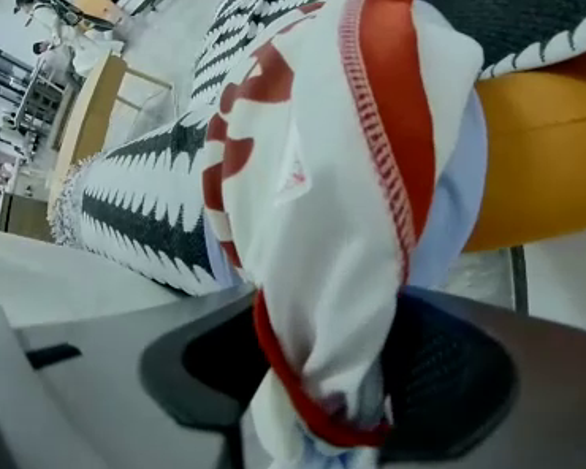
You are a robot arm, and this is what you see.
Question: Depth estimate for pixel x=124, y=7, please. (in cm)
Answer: Approximately 205.8 cm

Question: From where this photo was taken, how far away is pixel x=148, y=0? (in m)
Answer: Approximately 1.911 m

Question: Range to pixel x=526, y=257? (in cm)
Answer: Approximately 36.7 cm

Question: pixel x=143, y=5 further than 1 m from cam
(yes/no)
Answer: Yes

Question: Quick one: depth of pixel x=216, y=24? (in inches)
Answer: Approximately 17.0 in

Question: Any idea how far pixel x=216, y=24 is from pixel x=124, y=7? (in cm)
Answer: Approximately 381.9 cm

